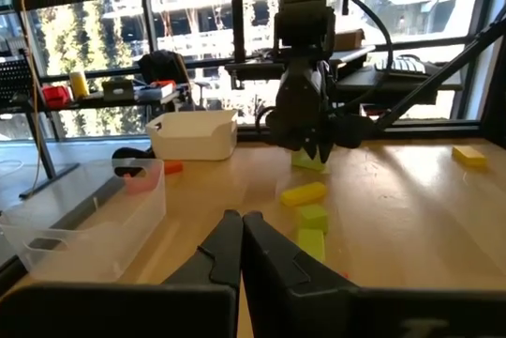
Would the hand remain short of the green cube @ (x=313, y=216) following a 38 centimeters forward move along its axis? no
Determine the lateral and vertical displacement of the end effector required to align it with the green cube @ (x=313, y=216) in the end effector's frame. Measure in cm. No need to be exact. right: 12 centimeters, down: 13 centimeters
